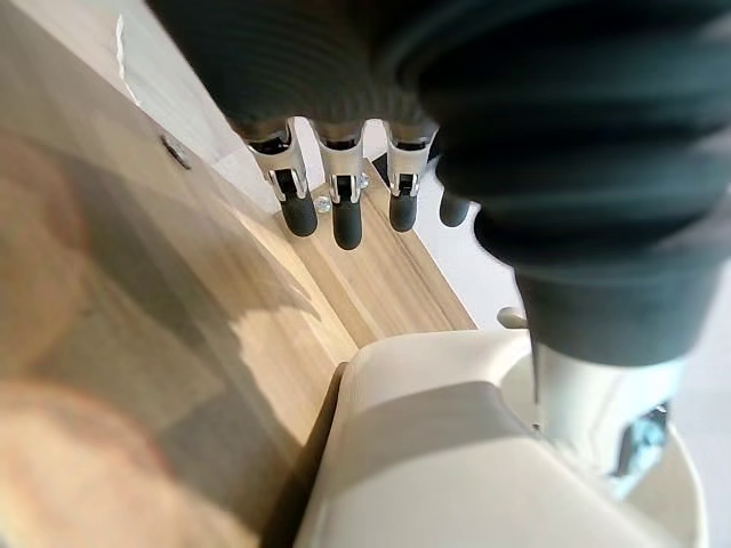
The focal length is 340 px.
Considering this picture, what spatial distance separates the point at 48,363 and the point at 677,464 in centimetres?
13.1

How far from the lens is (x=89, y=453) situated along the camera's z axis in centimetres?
3.1

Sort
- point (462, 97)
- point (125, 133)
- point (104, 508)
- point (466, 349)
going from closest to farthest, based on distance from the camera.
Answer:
point (104, 508)
point (462, 97)
point (125, 133)
point (466, 349)

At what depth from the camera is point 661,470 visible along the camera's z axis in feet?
0.29

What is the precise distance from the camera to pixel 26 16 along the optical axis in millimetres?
62

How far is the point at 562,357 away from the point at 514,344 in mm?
30

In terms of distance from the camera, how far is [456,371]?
0.09 meters

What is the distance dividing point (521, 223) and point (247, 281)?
0.07 metres

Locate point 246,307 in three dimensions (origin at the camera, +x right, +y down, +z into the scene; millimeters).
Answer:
(-30, 6, 79)

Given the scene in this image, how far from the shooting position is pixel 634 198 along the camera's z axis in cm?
4.4

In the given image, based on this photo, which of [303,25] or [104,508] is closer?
[104,508]

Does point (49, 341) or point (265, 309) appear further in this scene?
point (265, 309)

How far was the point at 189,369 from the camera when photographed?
0.05 meters

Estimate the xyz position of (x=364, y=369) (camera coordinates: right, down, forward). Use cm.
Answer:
(-0.3, 2.6, 10.4)

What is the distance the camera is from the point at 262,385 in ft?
0.21

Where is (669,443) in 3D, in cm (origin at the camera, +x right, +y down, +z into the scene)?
(7.5, 4.0, 8.6)

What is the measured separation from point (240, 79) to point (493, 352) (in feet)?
0.27

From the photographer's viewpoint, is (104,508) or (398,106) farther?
(398,106)

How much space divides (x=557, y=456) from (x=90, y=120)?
0.10 meters

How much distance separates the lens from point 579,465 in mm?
63

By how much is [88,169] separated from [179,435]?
4.3 centimetres

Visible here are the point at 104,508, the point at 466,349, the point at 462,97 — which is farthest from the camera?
the point at 466,349

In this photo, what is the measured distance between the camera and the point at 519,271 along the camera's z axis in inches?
2.27
